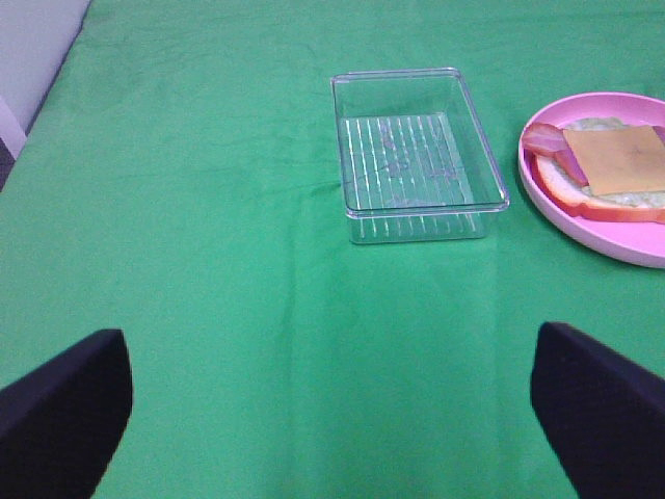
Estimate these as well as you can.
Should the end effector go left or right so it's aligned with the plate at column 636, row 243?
Right

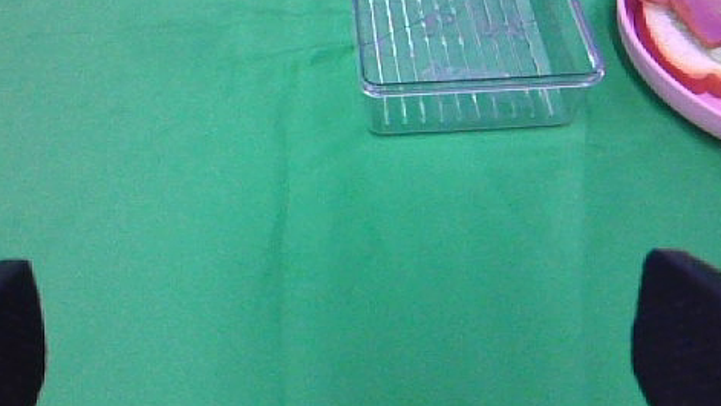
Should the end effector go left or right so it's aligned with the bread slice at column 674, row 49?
Right

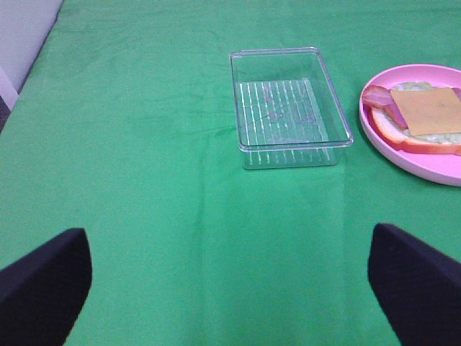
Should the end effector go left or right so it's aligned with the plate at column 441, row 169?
Right

